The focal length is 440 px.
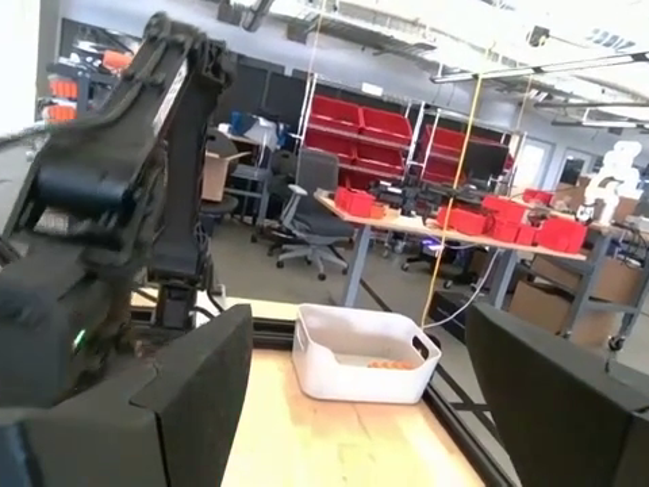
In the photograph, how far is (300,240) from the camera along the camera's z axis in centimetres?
399.2

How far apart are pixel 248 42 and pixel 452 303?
3.57 m

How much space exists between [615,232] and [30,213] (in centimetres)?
358.7

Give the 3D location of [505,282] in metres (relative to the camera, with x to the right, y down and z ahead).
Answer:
(1.327, 0.284, 3.220)

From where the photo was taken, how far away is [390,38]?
485.7 cm

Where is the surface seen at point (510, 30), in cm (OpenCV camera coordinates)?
(189.4, -216.9, 445.0)

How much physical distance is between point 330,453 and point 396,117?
13.614 feet

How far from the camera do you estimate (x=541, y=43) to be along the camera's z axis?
4.49 metres

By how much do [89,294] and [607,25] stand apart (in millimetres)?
5183

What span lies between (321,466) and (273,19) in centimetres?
514.1

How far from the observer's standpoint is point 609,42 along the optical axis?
422.4cm

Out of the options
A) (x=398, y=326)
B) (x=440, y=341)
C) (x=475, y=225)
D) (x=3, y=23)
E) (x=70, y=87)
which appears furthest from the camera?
(x=3, y=23)

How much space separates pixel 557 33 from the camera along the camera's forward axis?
4330 mm

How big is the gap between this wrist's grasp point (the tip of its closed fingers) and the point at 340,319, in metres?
0.59

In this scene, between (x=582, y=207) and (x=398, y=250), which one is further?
(x=398, y=250)

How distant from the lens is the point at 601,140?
5.00 meters

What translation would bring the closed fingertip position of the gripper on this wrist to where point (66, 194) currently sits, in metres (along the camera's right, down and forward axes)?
(-0.168, -0.050, 0.157)

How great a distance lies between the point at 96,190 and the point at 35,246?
49mm

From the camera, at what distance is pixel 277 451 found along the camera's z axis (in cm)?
46.9

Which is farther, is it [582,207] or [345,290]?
[582,207]

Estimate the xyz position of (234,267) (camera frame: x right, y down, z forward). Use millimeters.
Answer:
(-716, 189, 3465)

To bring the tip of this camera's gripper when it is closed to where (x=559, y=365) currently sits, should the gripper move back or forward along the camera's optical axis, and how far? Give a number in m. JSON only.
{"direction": "back", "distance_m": 0.037}

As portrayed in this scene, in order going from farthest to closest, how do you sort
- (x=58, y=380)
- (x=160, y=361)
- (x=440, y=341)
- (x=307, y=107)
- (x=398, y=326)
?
(x=307, y=107) → (x=440, y=341) → (x=398, y=326) → (x=58, y=380) → (x=160, y=361)

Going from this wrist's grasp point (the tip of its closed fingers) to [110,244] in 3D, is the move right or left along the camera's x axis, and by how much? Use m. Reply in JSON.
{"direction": "left", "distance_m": 0.144}

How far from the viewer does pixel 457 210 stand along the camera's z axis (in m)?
2.77

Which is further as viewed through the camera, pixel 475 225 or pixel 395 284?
pixel 395 284

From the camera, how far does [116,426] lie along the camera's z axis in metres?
0.05
